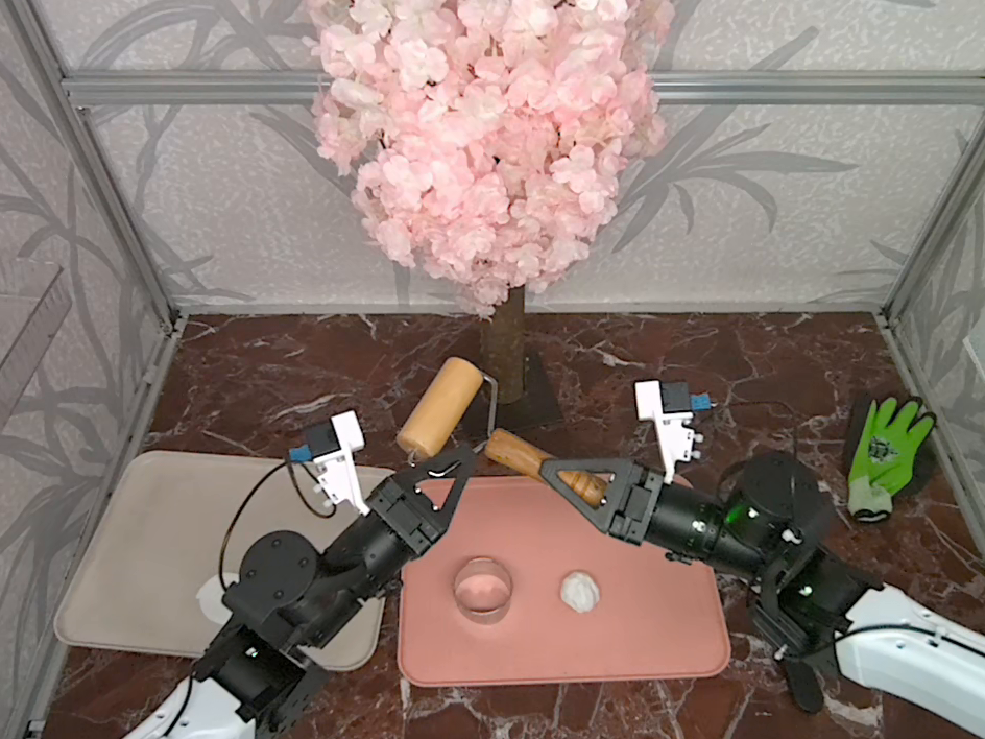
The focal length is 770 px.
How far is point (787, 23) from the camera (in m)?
0.92
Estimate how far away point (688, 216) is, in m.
1.15
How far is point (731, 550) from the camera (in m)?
0.62
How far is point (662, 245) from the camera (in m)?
1.19
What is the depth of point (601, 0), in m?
0.56
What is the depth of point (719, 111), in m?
1.02
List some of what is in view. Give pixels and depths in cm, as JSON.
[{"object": "white dough ball", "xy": [579, 592], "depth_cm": 89.9}, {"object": "round metal cutter ring", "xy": [482, 585], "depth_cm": 92.7}, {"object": "artificial cherry blossom tree", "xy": [483, 127], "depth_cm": 64.2}]
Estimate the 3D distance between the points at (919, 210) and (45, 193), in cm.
120.4
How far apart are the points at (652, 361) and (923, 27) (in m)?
0.54
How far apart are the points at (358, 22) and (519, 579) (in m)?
0.63
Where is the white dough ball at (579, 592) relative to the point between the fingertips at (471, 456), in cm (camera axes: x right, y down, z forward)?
12.0, 18.1, 21.1
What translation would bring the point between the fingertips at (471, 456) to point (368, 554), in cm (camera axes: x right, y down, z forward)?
-8.1, 7.3, -6.2
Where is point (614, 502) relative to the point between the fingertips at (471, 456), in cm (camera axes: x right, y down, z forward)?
12.1, 3.3, -4.7
